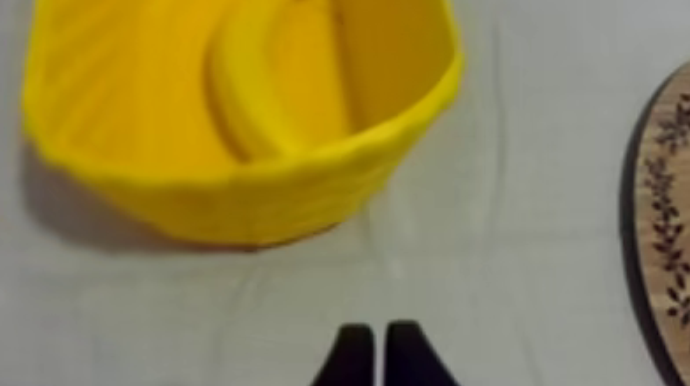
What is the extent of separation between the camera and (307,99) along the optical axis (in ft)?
1.33

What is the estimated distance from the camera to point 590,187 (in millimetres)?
396

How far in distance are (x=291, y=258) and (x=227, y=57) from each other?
129mm

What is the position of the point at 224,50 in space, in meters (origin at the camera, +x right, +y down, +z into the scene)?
(-0.074, -0.088, 0.408)

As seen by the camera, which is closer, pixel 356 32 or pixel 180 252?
pixel 180 252

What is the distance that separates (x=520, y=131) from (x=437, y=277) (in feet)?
0.37

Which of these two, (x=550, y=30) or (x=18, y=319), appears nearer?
(x=18, y=319)

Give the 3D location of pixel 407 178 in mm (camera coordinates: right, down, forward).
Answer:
(36, -8, 396)

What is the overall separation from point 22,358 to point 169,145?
0.489 ft

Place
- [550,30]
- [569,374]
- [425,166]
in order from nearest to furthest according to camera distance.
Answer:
[569,374], [425,166], [550,30]

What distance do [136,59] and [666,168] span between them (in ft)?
1.10

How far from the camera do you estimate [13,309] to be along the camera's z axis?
1.146ft

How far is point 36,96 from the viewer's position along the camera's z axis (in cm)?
27.6

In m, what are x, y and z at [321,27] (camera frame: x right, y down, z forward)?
(-0.016, -0.107, 0.431)

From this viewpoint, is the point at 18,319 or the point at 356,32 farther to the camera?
the point at 356,32

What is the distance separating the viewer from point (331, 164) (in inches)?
10.67

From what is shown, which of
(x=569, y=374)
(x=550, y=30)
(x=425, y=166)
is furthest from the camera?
(x=550, y=30)

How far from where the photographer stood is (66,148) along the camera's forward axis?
267 millimetres

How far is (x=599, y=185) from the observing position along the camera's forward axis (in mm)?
397

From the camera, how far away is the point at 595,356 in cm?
34.8

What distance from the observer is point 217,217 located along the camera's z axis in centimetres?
30.6

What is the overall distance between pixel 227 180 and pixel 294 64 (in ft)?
0.56

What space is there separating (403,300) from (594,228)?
0.404 feet
